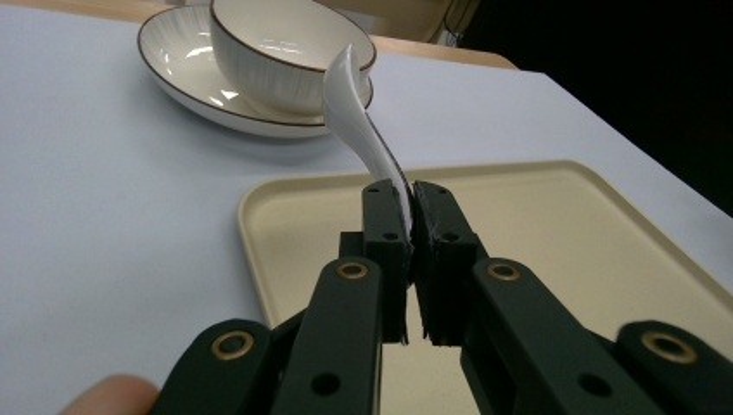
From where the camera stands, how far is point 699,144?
0.910 m

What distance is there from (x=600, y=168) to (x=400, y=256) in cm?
46.4

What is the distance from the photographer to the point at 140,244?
19.1 centimetres

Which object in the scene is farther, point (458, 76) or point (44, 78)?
point (458, 76)

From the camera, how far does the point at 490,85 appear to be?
1.688 ft

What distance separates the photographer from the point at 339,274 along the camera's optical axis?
73mm

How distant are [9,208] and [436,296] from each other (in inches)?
8.45

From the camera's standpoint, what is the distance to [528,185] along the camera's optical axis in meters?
0.353

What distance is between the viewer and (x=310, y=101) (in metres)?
0.245

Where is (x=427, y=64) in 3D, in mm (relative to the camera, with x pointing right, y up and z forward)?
(80, 186, 488)

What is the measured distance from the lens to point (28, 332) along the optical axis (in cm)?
15.1

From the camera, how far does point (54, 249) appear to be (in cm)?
17.5

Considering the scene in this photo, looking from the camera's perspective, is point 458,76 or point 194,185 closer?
point 194,185

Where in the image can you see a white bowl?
[289,52]

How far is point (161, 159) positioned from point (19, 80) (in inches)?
4.32

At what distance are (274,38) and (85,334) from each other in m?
0.239

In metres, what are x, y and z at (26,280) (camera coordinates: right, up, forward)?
(-0.149, -0.032, 0.163)

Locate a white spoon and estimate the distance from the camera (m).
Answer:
(360, 118), 0.138 m

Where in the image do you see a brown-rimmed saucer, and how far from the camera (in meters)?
(185, 73), 0.290 meters

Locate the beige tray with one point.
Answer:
(554,225)

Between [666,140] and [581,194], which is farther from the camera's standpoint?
[666,140]
